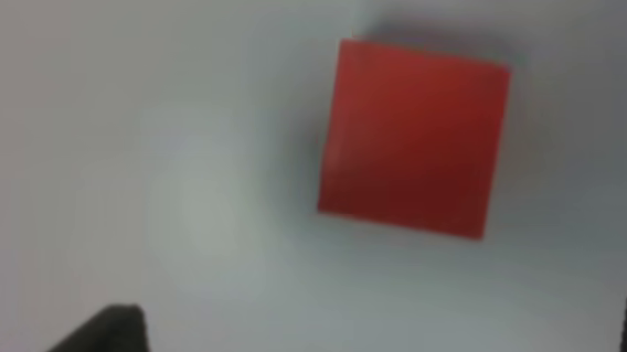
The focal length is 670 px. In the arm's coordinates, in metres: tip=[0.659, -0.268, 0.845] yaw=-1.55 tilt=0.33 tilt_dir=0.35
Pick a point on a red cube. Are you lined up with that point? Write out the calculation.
Red cube: pixel (414, 139)
Where the gripper would land: (383, 241)
Gap right in the image ≈ 0.008 m
Gap up in the image ≈ 0.032 m
Image right, in the arm's axes = (cos(yaw), sin(yaw)) = (cos(-1.55), sin(-1.55)) = (0.021, -1.000)
Image up, in the arm's axes = (-sin(yaw), cos(yaw)) = (1.000, 0.021)
Move = gap right × image right + gap up × image up = 0.008 × (0.021, -1.000) + 0.032 × (1.000, 0.021) = (0.032, -0.007) m
Goal = tip + move = (0.659, -0.268) + (0.032, -0.007) = (0.691, -0.275) m
Distance to move = √(0.032² + (-0.007)²) = 0.033 m
Lined up (within 0.02 m)? 0.033 ≥ 0.02, so no
